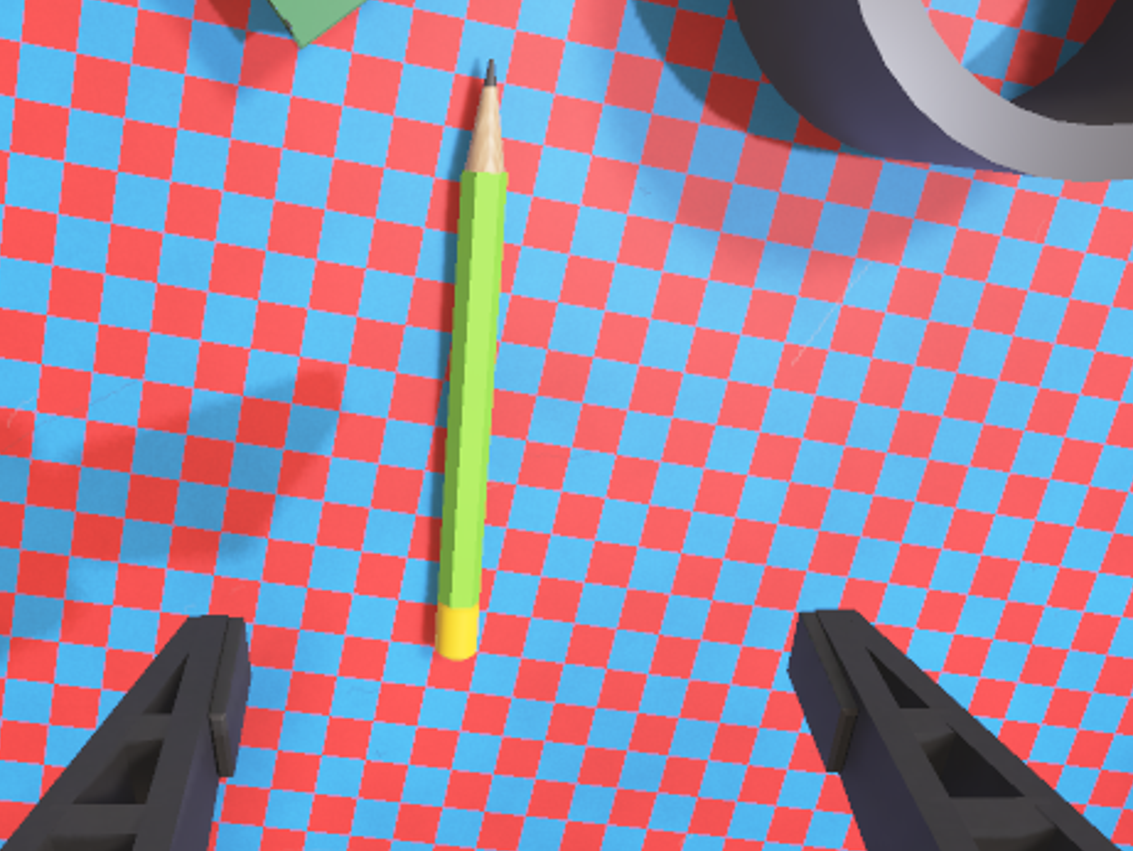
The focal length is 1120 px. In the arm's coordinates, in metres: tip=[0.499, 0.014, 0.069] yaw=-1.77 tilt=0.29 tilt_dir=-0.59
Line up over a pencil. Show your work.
Pencil: at (473, 379)
Going straight down, the gripper lands at: (417, 393)
Gap right in the picture ≈ 0.010 m
Gap up in the picture ≈ 0.004 m
Picture right, in the arm's axes = (cos(yaw), sin(yaw)) = (cos(-1.77), sin(-1.77)) = (-0.198, -0.980)
Picture up, in the arm's axes = (-sin(yaw), cos(yaw)) = (0.980, -0.198)
Move = gap right · picture right + gap up · picture up = 0.010 · (-0.198, -0.980) + 0.004 · (0.980, -0.198) = (0.002, -0.011) m
Target = tip + move = (0.499, 0.014) + (0.002, -0.011) = (0.501, 0.003) m
Length of the move = √(0.002² + (-0.011)²) = 0.011 m
Lined up before the move (within 0.02 m)? 0.011 < 0.02, so yes
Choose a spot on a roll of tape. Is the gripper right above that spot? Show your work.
Roll of tape: at (881, 45)
Going straight down, the gripper lands at: (417, 393)
Gap right in the picture ≈ 0.067 m
Gap up in the picture ≈ 0.064 m
Picture right, in the arm's axes = (cos(yaw), sin(yaw)) = (cos(-1.77), sin(-1.77)) = (-0.198, -0.980)
Picture up, in the arm's axes = (-sin(yaw), cos(yaw)) = (0.980, -0.198)
Move = gap right · picture right + gap up · picture up = 0.067 · (-0.198, -0.980) + 0.064 · (0.980, -0.198) = (0.049, -0.078) m
Target = tip + move = (0.499, 0.014) + (0.049, -0.078) = (0.548, -0.064) m
Length of the move = √(0.049² + (-0.078)²) = 0.092 m
Lined up (within 0.02 m)? 0.092 ≥ 0.02, so no
